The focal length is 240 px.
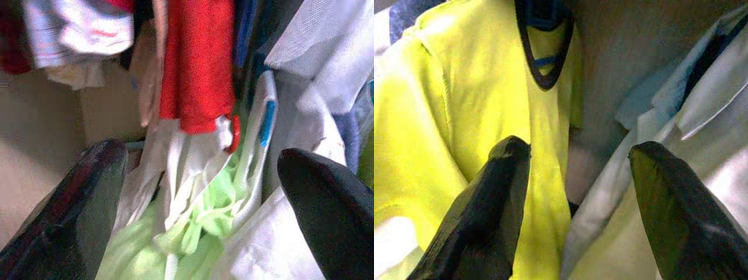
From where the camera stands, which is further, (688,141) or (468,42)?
(688,141)

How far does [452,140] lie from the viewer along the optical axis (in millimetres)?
140

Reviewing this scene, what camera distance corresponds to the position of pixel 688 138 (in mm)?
209

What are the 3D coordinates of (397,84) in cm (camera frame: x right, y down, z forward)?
(-7.6, -2.5, 10.9)

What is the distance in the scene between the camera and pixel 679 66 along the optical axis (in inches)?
11.68

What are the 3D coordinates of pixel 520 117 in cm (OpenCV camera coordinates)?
(-3.9, -2.0, 22.6)

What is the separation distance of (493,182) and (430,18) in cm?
10.7

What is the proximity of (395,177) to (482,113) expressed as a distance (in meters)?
0.07

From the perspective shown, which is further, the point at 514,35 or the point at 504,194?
the point at 514,35

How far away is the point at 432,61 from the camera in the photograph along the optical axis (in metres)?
0.12

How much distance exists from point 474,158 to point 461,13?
91 millimetres

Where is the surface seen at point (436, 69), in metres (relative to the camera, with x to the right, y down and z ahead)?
(-0.065, -0.036, 0.123)

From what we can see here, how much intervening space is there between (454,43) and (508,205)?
109 millimetres

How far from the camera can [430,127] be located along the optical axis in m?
0.12

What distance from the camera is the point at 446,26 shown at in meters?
0.13

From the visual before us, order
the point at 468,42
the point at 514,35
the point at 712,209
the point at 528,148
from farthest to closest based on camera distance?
the point at 514,35 → the point at 468,42 → the point at 528,148 → the point at 712,209

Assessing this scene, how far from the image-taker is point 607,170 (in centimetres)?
40.9

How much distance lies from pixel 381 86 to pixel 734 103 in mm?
221

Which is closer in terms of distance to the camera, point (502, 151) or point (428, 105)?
point (502, 151)

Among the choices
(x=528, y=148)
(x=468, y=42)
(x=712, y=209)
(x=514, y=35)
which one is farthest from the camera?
(x=514, y=35)

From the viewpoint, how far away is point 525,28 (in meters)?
0.24

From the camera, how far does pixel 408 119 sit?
11.9 cm

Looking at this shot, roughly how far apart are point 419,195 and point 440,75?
0.258 ft
